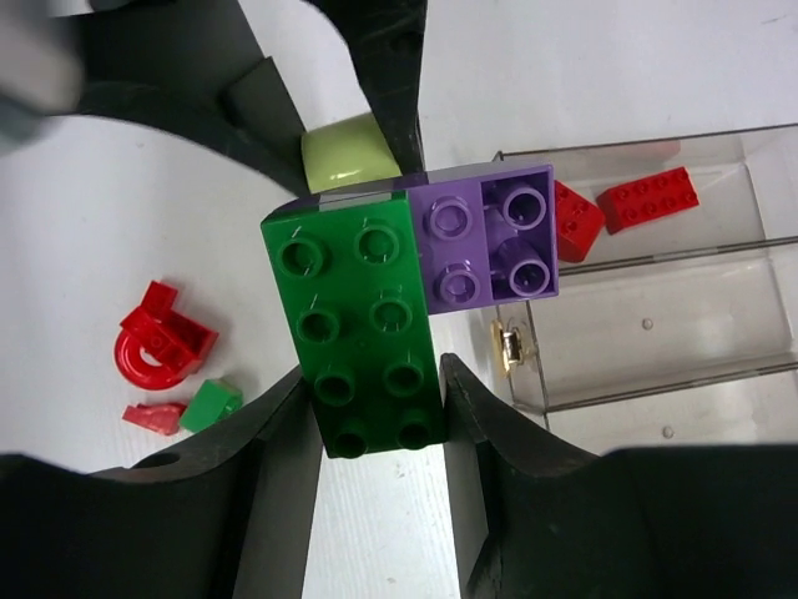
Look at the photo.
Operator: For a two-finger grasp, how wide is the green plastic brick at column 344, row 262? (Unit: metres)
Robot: About 0.031 metres across.
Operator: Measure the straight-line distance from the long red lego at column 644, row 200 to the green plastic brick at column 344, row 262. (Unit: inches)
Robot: Estimated: 12.5 inches.
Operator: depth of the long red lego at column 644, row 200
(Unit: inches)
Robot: Roughly 13.9 inches.
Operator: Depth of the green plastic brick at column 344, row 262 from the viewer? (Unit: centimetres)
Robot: Its depth is about 10.5 centimetres.
